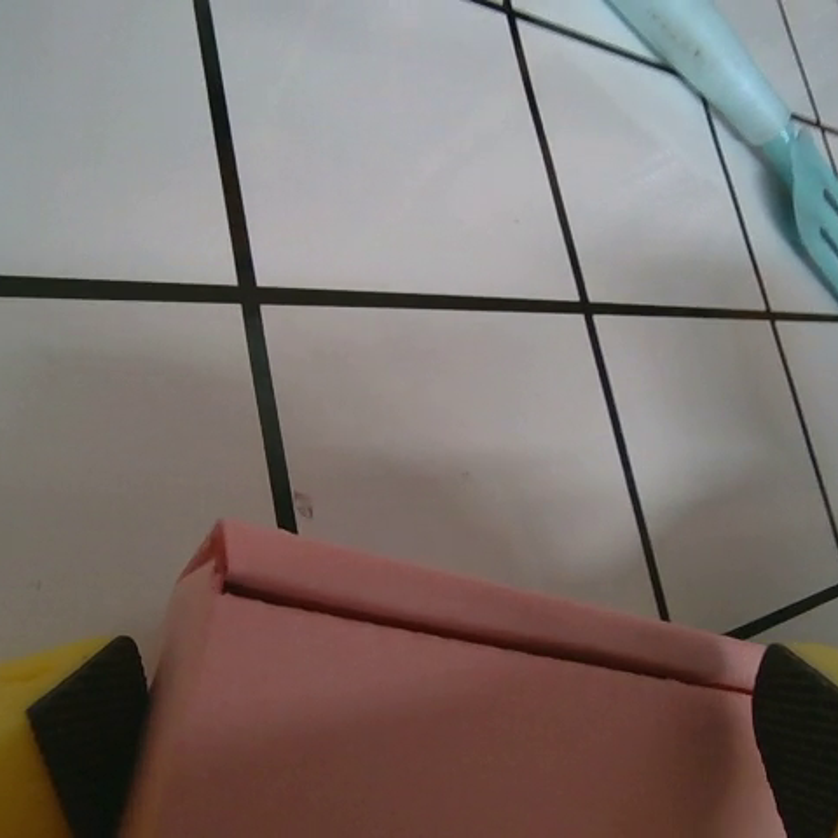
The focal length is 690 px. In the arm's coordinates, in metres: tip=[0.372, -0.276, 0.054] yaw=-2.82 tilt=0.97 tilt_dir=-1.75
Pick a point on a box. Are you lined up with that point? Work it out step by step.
Box: pixel (463, 638)
Where the gripper would land if it went straight down: (452, 674)
Offset right in the picture: about -0.007 m
Offset up in the picture: about 0.004 m
Picture right, in the arm's axes = (cos(yaw), sin(yaw)) = (cos(-2.82), sin(-2.82)) = (-0.949, -0.316)
Picture up, in the arm's axes = (-sin(yaw), cos(yaw)) = (0.316, -0.949)
Move = offset right * picture right + offset up * picture up = -0.007 * (-0.949, -0.316) + 0.004 * (0.316, -0.949) = (0.008, -0.002) m
Goal = tip + move = (0.372, -0.276) + (0.008, -0.002) = (0.380, -0.278) m
Distance to move = sqrt(0.008^2 + (-0.002)^2) = 0.008 m
Lined up (within 0.02 m)? 0.008 < 0.02, so yes
